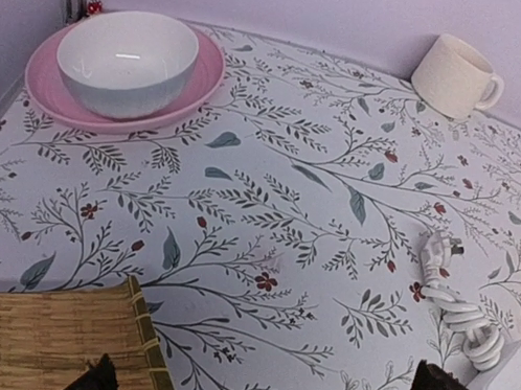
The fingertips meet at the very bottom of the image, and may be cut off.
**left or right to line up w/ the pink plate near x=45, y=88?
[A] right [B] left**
B

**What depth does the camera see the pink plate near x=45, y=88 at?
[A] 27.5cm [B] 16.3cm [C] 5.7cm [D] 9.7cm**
A

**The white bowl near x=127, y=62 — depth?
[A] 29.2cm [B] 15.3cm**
A

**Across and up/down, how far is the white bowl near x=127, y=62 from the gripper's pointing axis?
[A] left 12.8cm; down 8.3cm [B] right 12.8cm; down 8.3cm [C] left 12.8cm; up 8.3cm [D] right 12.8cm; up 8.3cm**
C

